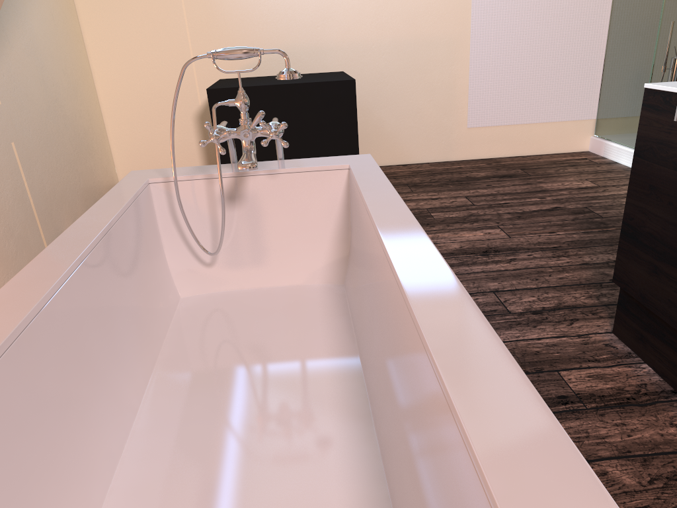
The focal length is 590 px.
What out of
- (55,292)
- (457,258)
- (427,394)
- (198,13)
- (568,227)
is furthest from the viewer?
(198,13)

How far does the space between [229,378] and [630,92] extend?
407 cm

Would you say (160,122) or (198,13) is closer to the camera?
(198,13)

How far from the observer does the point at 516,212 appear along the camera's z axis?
3.46m

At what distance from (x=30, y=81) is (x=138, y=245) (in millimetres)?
2309

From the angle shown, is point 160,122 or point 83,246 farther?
point 160,122

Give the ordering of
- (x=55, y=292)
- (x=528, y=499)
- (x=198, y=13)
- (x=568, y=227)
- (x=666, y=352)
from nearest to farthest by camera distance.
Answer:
1. (x=528, y=499)
2. (x=55, y=292)
3. (x=666, y=352)
4. (x=568, y=227)
5. (x=198, y=13)

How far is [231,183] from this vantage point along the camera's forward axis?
1843 mm

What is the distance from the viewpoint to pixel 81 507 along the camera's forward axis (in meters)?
1.01

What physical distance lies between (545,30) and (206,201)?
12.2 feet

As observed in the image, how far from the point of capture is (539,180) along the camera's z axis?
4118 mm

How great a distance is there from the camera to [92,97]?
4.31m

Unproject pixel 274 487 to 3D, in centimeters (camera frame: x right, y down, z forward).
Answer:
(-12, 39, 108)

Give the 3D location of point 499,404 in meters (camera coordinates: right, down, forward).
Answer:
(0.18, 0.14, 0.65)

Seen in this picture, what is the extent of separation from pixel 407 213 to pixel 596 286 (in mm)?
1477

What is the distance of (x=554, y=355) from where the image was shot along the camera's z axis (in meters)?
1.98

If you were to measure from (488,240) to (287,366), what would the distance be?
1879 millimetres

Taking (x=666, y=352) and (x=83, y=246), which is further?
(x=666, y=352)

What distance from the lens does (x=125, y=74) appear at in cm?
438

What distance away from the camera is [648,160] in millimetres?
1740

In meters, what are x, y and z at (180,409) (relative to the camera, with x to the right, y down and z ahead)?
(-0.35, 0.30, 1.31)

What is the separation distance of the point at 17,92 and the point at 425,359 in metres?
3.16

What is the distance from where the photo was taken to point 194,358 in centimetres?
151
